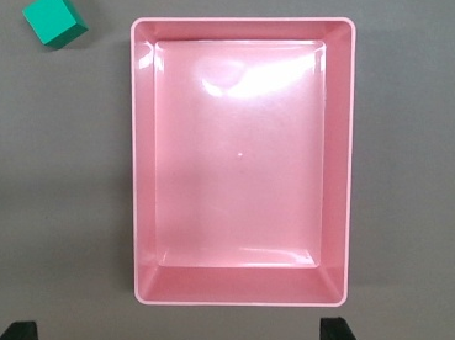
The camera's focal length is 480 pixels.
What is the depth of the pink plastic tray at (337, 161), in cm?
54.4
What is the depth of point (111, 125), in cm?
62.3
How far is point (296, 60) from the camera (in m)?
0.61
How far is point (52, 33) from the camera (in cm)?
56.5
